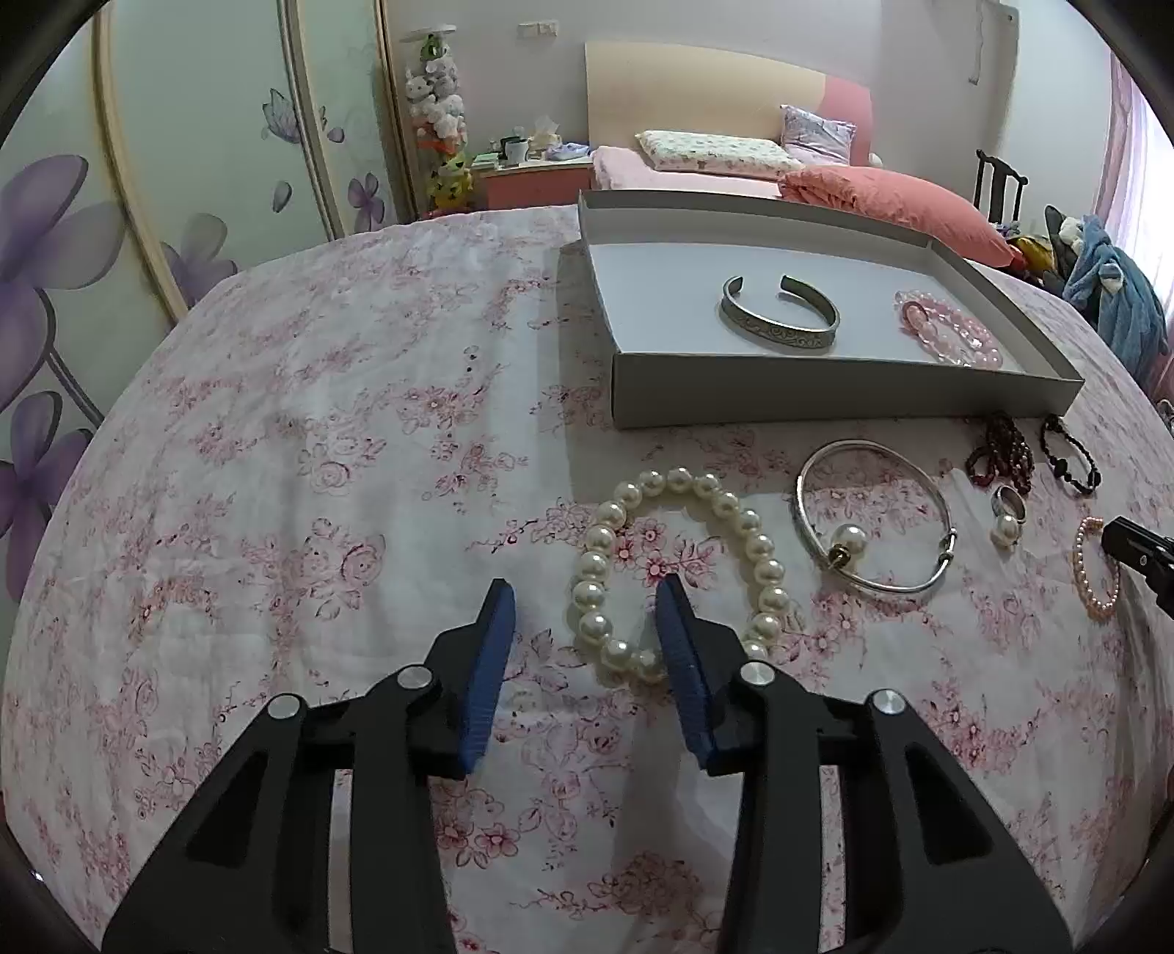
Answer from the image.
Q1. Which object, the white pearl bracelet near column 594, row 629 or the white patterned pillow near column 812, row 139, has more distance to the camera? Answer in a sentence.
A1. From the camera's viewpoint, the farther of the white pearl bracelet near column 594, row 629 and the white patterned pillow near column 812, row 139 is the white patterned pillow.

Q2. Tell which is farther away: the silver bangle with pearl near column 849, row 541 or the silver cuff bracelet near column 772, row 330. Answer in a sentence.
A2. Of the silver bangle with pearl near column 849, row 541 and the silver cuff bracelet near column 772, row 330, the more distant from the viewpoint is the silver cuff bracelet.

